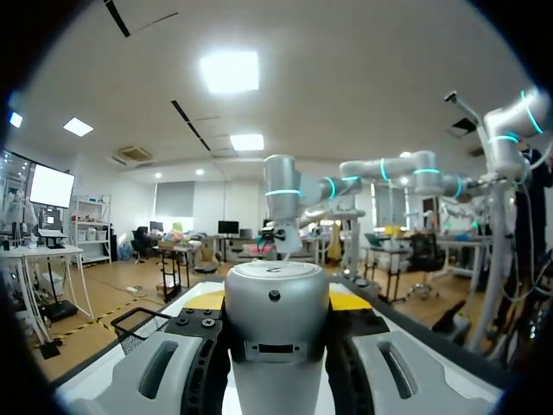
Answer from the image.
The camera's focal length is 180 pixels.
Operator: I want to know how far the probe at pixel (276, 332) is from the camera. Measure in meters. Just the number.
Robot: 0.07
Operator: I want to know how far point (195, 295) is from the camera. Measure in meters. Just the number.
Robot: 0.54
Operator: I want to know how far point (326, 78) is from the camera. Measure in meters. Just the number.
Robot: 1.63
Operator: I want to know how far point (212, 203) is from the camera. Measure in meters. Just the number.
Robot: 4.82
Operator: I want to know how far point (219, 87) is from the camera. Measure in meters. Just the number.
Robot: 1.67
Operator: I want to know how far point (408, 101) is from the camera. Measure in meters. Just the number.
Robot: 1.70
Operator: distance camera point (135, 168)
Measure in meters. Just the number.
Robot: 3.67
